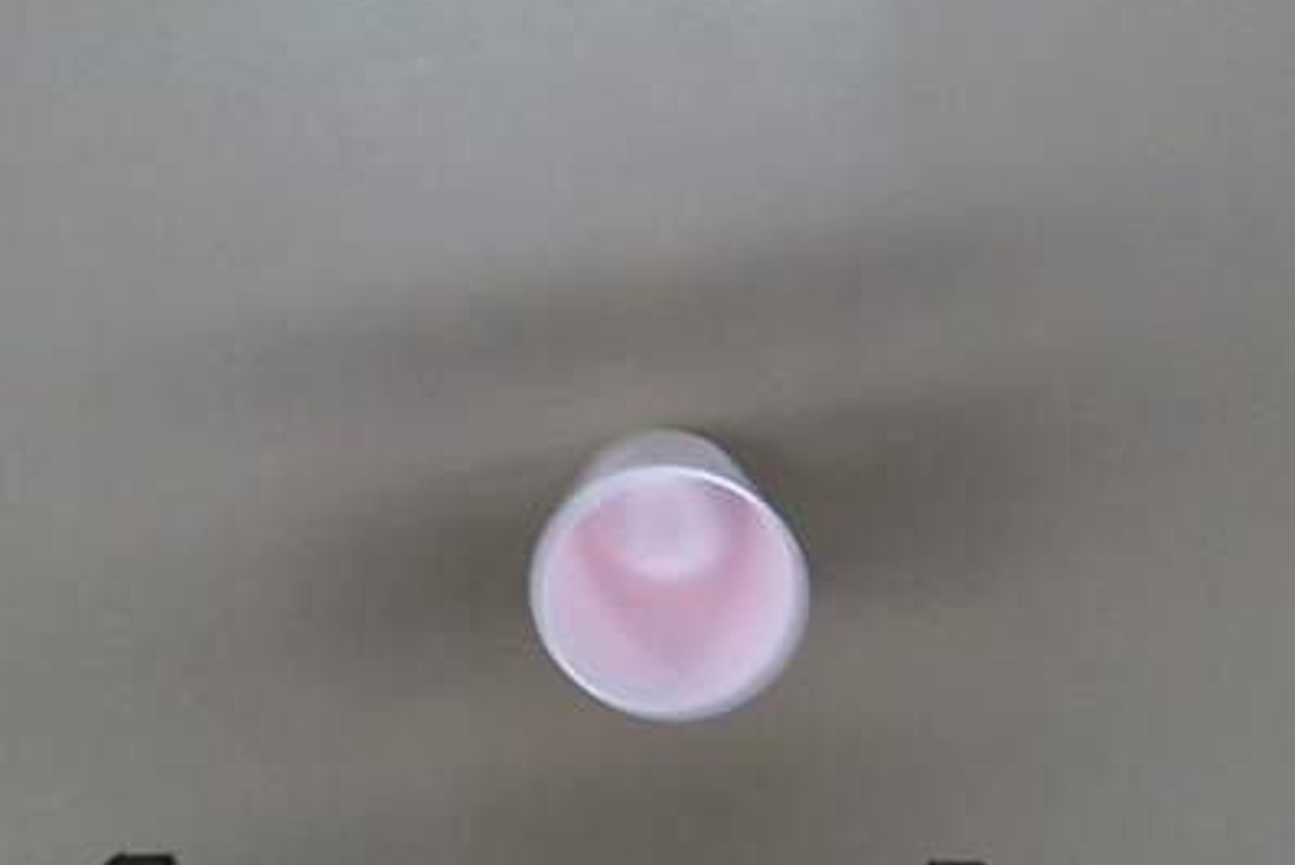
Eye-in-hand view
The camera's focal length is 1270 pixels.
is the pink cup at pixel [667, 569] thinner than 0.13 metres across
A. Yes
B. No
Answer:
A.
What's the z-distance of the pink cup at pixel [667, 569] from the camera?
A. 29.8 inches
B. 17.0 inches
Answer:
B.
